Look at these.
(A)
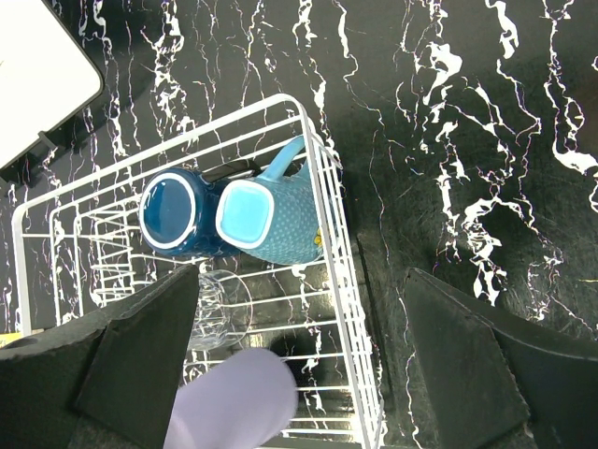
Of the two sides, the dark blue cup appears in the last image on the left.
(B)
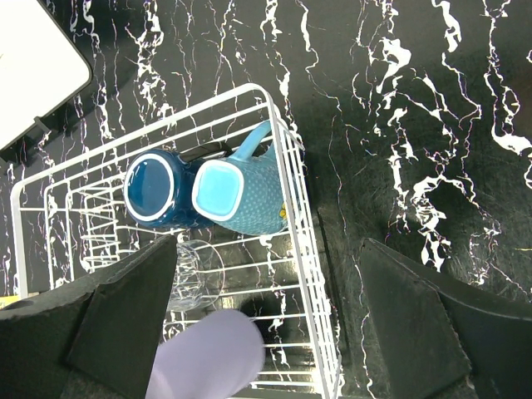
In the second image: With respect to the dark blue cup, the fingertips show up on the right side of the frame.
